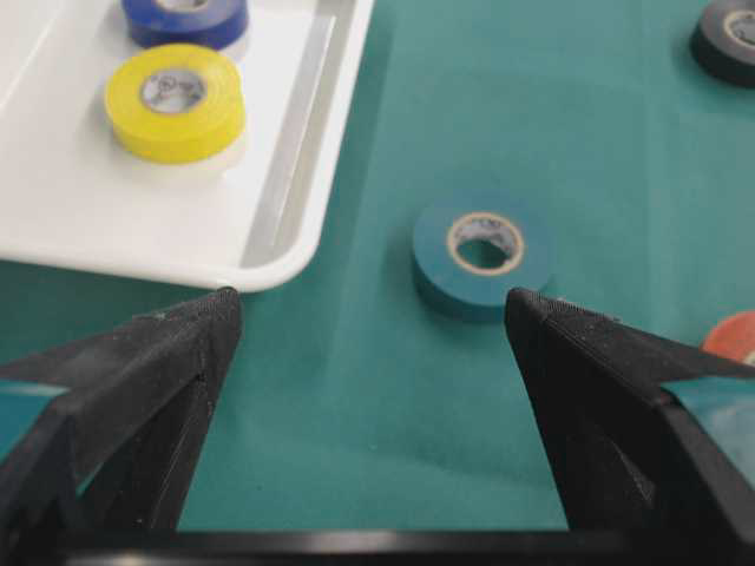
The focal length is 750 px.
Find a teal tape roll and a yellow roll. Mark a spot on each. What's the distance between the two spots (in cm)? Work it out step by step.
Teal tape roll: at (467, 291), depth ≈ 35.7 cm
Yellow roll: at (174, 100), depth ≈ 42.0 cm
Offset across the image ≈ 18.8 cm
Depth offset = 42.0 - 35.7 = 6.3 cm
Straight-line distance = √(offset across the image² + depth offset²) = √(18.8² + 6.3²) = 19.8 cm
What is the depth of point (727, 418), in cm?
9.3
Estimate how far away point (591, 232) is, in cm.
40.2
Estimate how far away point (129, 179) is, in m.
0.408
